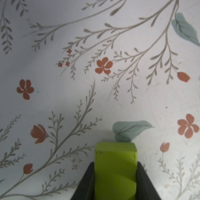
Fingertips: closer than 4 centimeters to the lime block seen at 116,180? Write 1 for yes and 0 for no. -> 1
